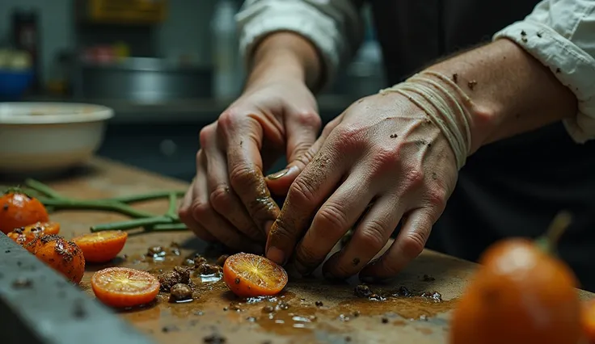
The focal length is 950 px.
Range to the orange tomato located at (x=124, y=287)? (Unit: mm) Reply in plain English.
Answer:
Its depth is about 597mm.
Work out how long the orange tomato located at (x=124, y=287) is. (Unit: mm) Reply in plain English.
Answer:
43mm end to end.
